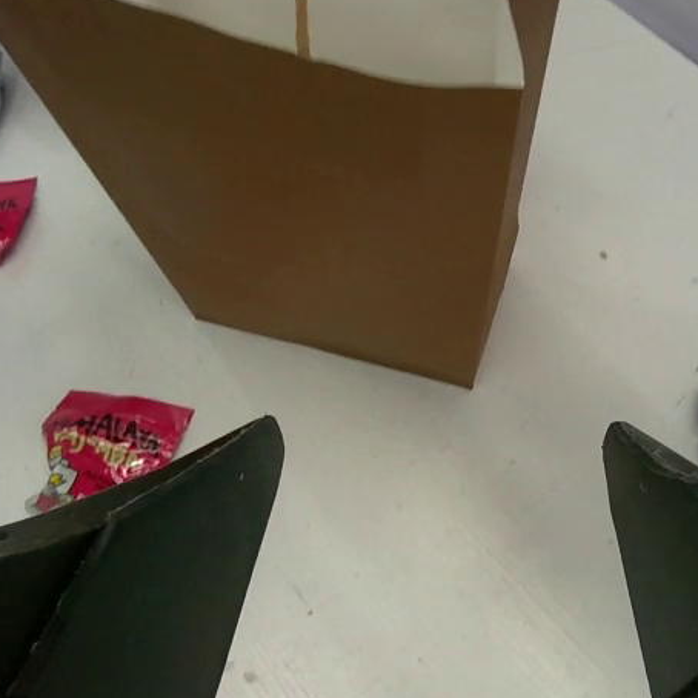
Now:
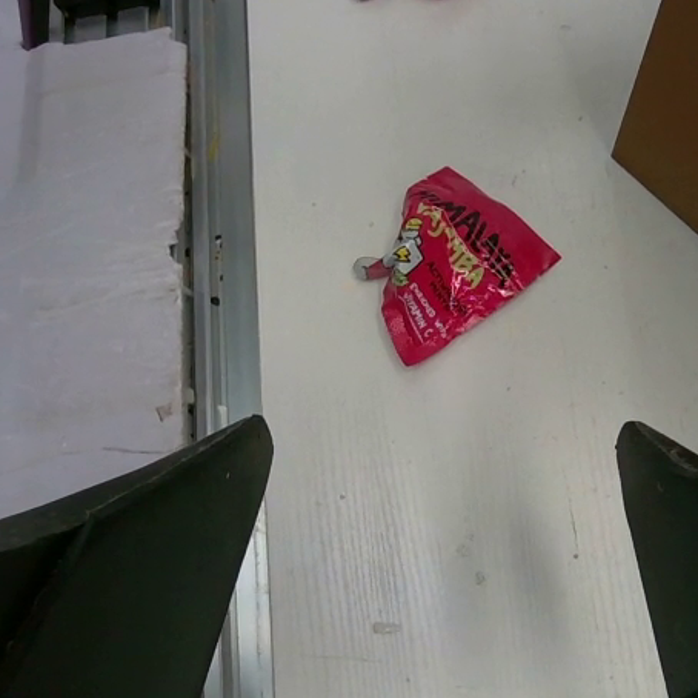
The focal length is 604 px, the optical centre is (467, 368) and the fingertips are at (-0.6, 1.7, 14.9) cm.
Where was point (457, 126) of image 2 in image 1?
[64, 355]
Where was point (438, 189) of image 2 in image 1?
[69, 413]
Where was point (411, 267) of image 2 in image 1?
[69, 485]
